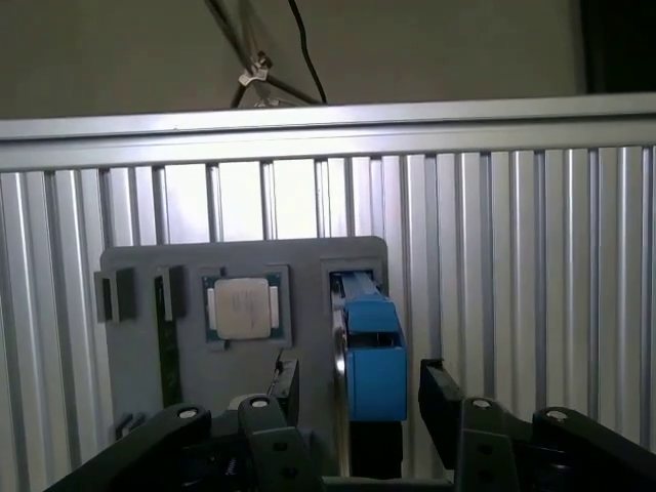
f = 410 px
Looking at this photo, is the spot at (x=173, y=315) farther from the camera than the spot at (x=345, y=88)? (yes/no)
No.
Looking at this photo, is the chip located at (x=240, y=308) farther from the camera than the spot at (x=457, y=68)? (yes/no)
No.
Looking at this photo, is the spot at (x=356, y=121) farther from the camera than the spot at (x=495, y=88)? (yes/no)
No.
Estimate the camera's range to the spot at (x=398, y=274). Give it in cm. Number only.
30
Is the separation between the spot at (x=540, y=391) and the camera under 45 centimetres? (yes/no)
Yes.
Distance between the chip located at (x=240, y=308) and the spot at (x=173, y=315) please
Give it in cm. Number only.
4
